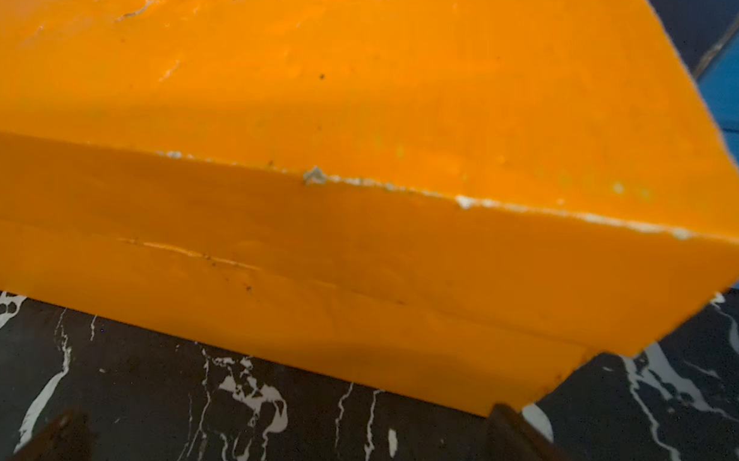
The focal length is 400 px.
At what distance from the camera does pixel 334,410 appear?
About 16.3 cm
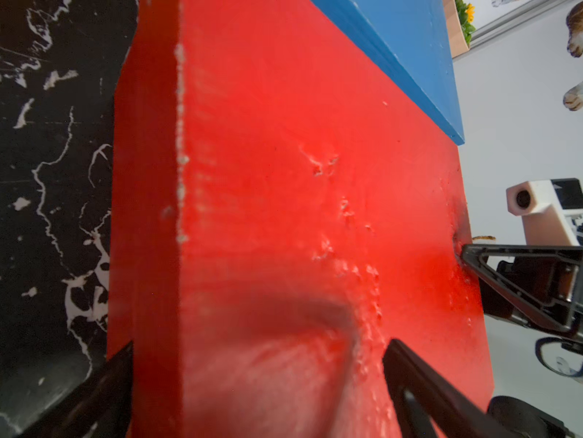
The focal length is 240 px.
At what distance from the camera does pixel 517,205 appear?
About 28.6 cm
